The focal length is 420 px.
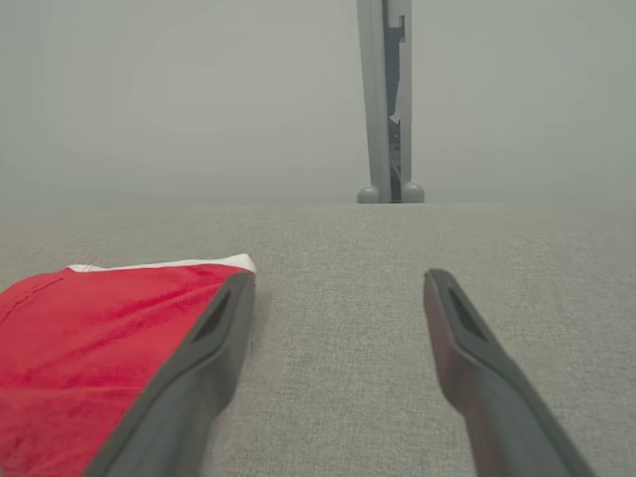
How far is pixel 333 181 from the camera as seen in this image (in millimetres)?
752

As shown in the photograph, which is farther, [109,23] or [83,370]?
[109,23]

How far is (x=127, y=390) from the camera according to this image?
0.211 m

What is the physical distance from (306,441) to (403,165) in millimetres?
574

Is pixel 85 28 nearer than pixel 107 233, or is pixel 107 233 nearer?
pixel 107 233

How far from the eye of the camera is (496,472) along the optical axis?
0.063 metres

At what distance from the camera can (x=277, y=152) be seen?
73.8cm

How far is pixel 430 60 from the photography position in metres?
0.620

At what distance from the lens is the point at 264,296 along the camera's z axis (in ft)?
1.081

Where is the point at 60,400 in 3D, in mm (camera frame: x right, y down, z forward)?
(-123, 78, 203)

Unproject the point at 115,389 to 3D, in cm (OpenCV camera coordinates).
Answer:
(-10.2, 7.6, 21.2)

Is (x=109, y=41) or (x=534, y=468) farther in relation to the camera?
(x=109, y=41)

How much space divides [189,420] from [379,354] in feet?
0.695

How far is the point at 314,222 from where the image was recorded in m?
0.430

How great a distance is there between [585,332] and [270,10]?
0.574m

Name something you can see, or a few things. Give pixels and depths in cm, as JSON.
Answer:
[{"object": "red garment", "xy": [59, 357], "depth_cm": 23.6}]

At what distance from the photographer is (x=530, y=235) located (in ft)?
1.203

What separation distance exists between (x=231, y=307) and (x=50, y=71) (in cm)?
81.0
